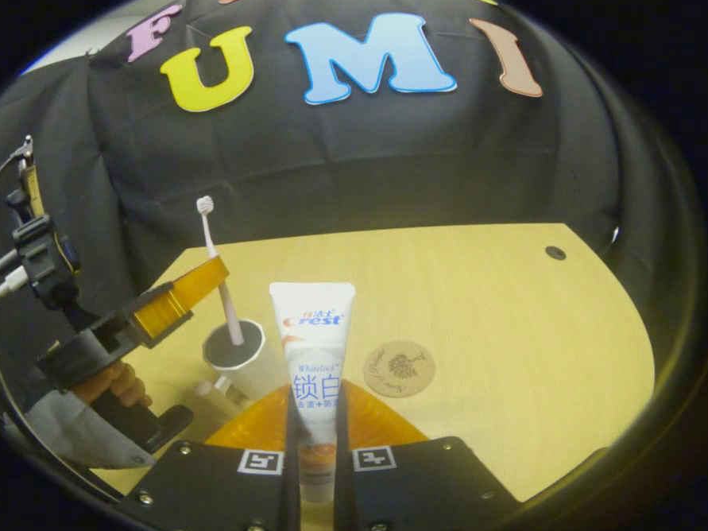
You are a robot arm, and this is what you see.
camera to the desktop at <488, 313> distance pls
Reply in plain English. It's about 13.6 inches away.
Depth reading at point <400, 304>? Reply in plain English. I'd estimate 15.3 inches.
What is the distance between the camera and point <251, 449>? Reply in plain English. It's 2.7 inches away.
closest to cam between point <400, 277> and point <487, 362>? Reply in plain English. Point <487, 362> is closer to the camera.
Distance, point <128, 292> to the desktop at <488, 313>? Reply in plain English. Approximately 44.5 inches.
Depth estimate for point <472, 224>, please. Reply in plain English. 23.2 inches from the camera.
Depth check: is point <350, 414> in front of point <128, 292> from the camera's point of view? Yep
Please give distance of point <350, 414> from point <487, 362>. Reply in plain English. 10.1 inches
